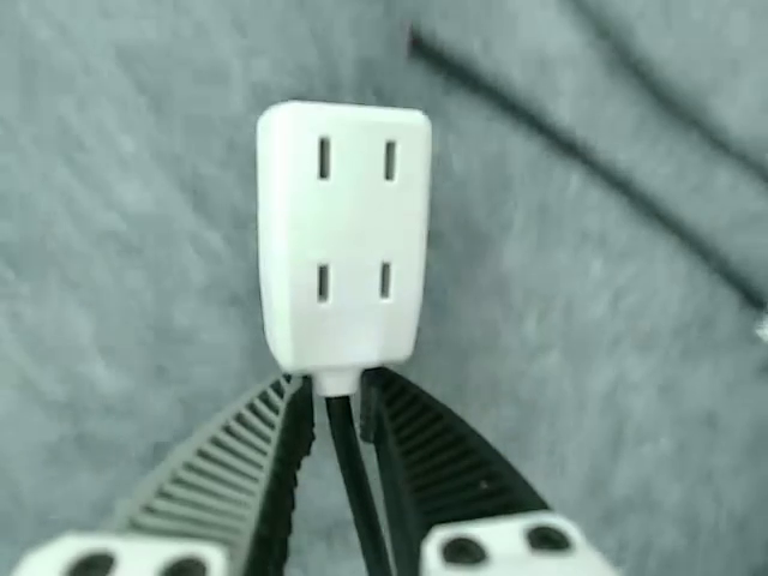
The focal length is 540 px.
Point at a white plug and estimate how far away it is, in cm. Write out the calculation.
Position in the image: (342, 168)
Endpoints: (343, 105), (343, 394)
Span in the image = 394 - 105 = 289 px
Physical span ≈ 5.9 cm
Distance from the camera = focal length · physical span / span in the image = 540 · 5.9 / 289 = 11.0 cm
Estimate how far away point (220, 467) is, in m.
0.091
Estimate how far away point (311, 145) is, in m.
0.102
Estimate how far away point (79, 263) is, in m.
0.123
